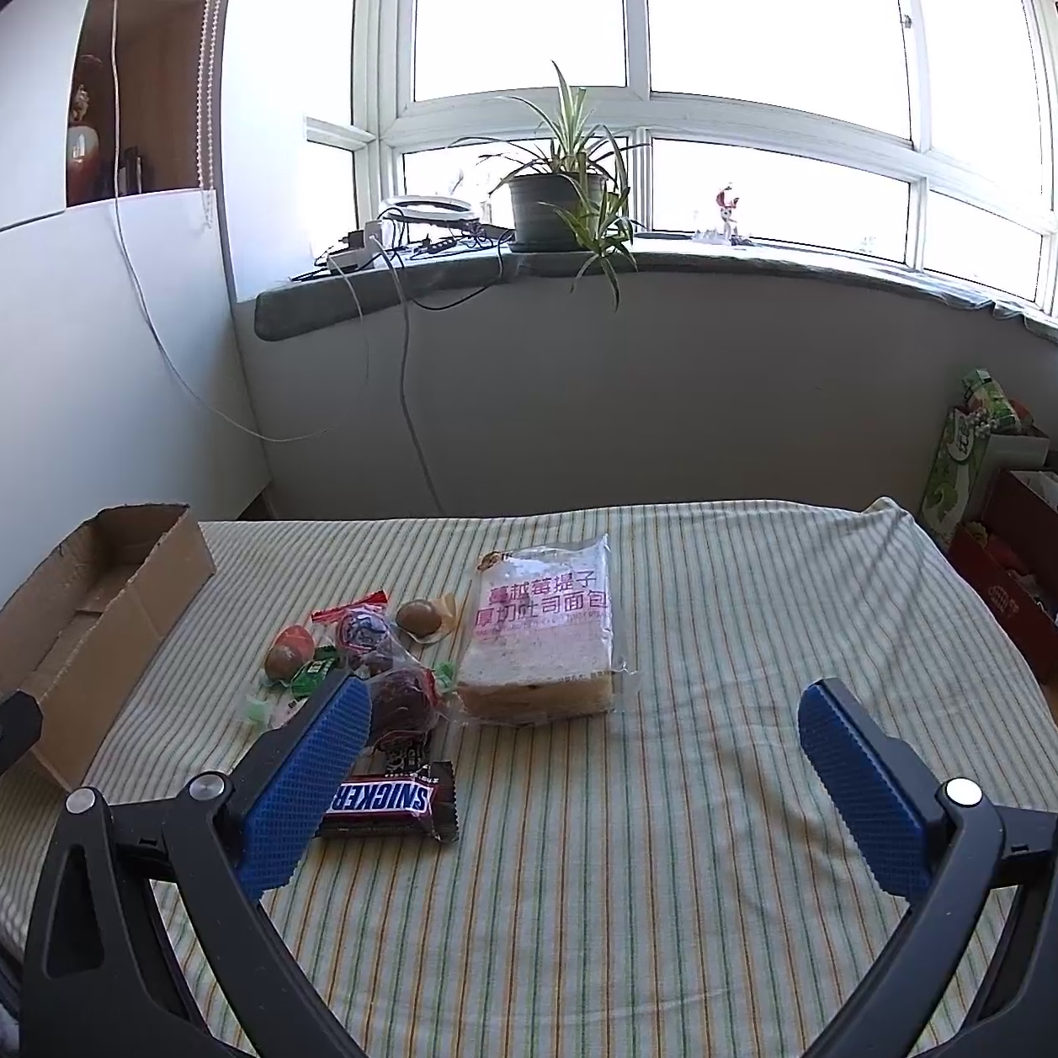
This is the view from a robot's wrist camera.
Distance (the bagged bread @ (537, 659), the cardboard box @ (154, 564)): 30 centimetres
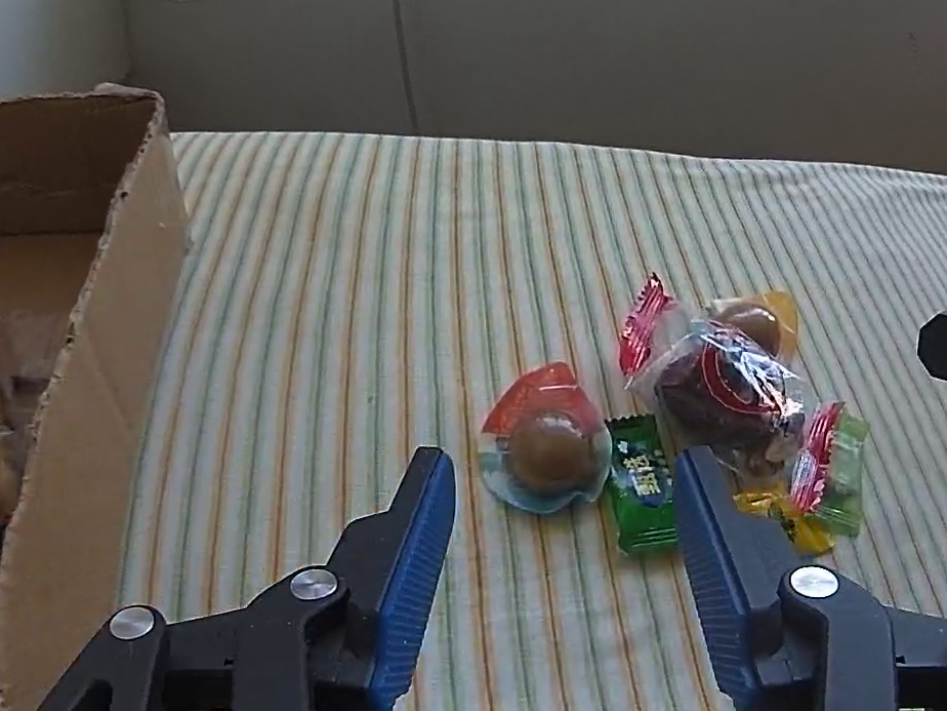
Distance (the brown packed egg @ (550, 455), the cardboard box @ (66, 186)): 21 centimetres
